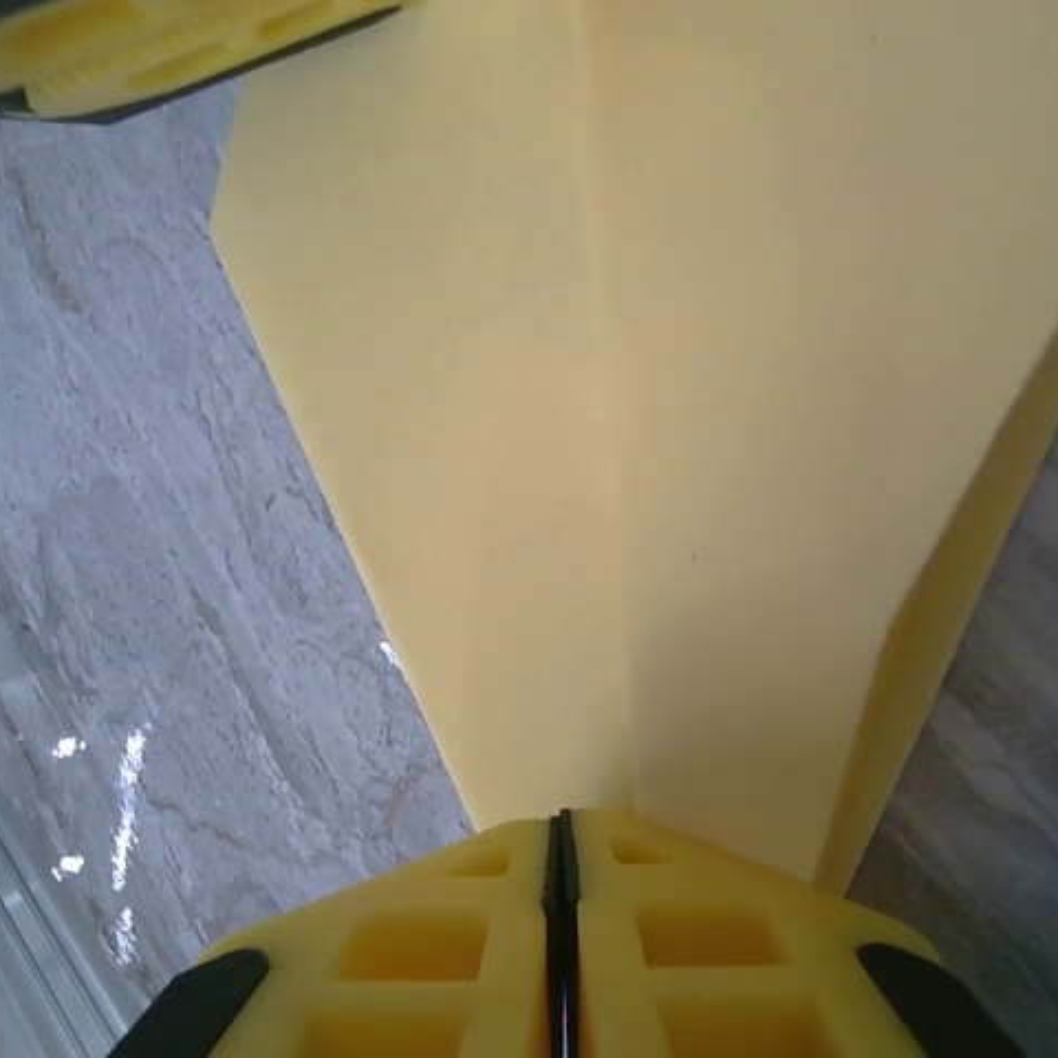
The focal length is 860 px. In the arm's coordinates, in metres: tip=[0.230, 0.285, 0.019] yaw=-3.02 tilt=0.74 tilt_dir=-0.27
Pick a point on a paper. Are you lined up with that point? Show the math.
Paper: at (728, 331)
Where the gripper would land if lowered vertically: (589, 838)
Error right in the image ≈ 0.018 m
Error up in the image ≈ 0.055 m
Image right, in the arm's axes = (cos(yaw), sin(yaw)) = (cos(-3.02), sin(-3.02)) = (-0.993, -0.121)
Image up, in the arm's axes = (-sin(yaw), cos(yaw)) = (0.121, -0.993)
Move = error right × image right + error up × image up = 0.018 × (-0.993, -0.121) + 0.055 × (0.121, -0.993) = (-0.011, -0.057) m
Target = tip + move = (0.230, 0.285) + (-0.011, -0.057) = (0.219, 0.228) m
Distance to move = √((-0.011)² + (-0.057)²) = 0.058 m
Lined up (within 0.02 m)? 0.058 ≥ 0.02, so no
